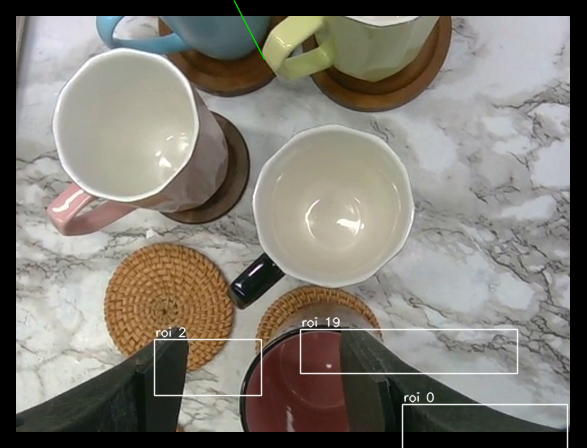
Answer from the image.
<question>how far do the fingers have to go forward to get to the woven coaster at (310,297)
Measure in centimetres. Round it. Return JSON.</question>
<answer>{"result_cm": 13}</answer>
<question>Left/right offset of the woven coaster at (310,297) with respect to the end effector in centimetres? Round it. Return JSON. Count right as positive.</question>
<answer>{"right_cm": 3}</answer>
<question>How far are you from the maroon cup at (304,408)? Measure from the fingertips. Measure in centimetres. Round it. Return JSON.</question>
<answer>{"result_cm": 21}</answer>
